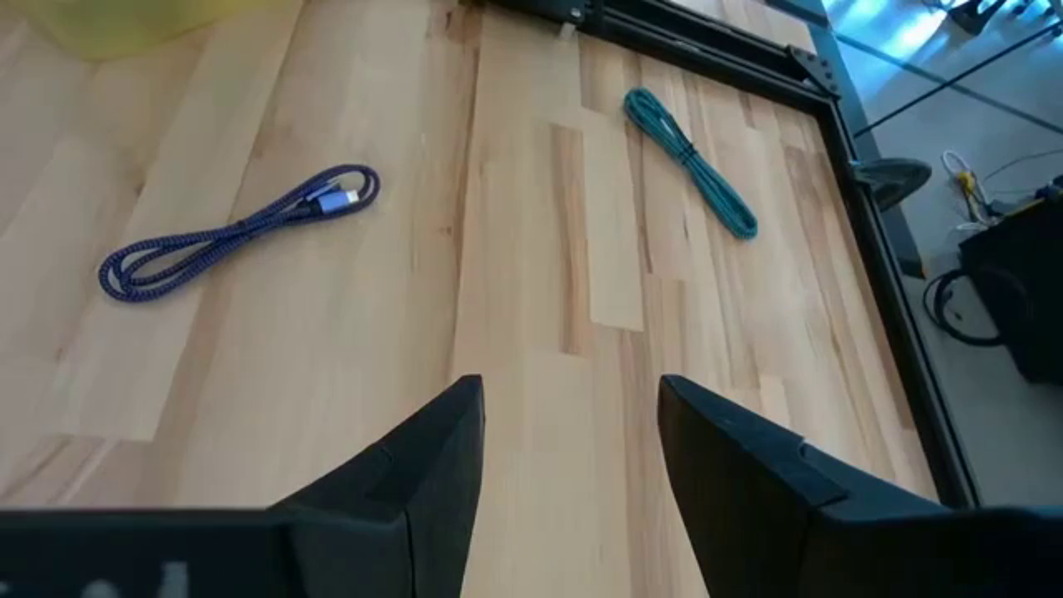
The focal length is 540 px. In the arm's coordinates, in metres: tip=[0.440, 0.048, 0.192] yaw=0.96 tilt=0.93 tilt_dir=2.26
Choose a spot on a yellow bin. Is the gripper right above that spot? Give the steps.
Yellow bin: pixel (102, 27)
Where the gripper would land: (416, 523)
Error right in the image ≈ -0.222 m
Error up in the image ≈ 0.261 m
Image right, in the arm's axes = (cos(yaw), sin(yaw)) = (cos(0.96), sin(0.96)) = (0.574, 0.819)
Image up, in the arm's axes = (-sin(yaw), cos(yaw)) = (-0.819, 0.574)
Move = error right × image right + error up × image up = -0.222 × (0.574, 0.819) + 0.261 × (-0.819, 0.574) = (-0.341, -0.032) m
Target = tip + move = (0.440, 0.048) + (-0.341, -0.032) = (0.099, 0.016) m
Distance to move = √((-0.341)² + (-0.032)²) = 0.342 m
Lined up (within 0.02 m)? 0.342 ≥ 0.02, so no
